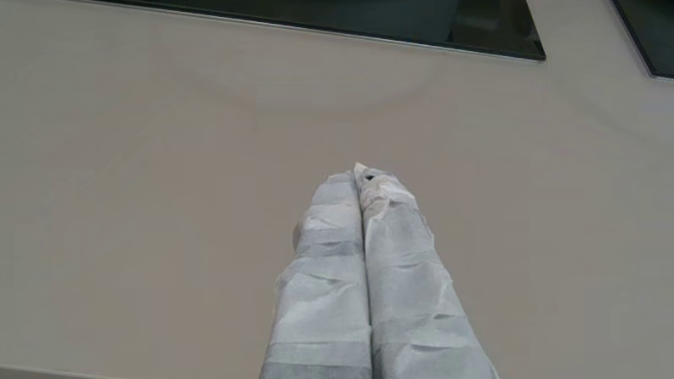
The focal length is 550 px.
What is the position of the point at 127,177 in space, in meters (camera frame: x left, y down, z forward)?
(0.110, -0.006, 0.281)

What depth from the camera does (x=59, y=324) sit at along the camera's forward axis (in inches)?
8.77

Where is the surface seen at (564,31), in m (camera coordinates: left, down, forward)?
(-0.173, -0.119, 0.427)

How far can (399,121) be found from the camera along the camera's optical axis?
33.5 centimetres

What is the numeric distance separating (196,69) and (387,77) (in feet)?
0.401

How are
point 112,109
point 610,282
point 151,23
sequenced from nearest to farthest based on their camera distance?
point 610,282 → point 112,109 → point 151,23

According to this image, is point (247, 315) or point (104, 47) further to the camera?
point (104, 47)

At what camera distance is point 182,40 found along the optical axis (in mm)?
362

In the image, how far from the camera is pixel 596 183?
0.320m

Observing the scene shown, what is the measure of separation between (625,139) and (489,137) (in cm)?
9.0

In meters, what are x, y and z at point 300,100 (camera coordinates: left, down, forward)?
(0.023, -0.054, 0.338)

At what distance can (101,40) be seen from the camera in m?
0.353

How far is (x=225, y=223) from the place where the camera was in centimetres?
26.9

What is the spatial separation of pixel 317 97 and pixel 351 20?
8.7 centimetres

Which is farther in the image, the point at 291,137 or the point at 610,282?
the point at 291,137

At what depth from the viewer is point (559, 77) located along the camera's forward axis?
0.387m

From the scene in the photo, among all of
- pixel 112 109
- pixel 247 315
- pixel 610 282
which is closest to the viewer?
pixel 247 315

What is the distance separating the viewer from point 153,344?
22.2 cm

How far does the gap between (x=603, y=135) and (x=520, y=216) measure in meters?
0.100

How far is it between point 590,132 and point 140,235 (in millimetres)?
275

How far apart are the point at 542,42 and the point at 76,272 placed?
1.155ft

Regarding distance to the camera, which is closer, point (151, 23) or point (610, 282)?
point (610, 282)

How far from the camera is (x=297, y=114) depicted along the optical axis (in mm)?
329
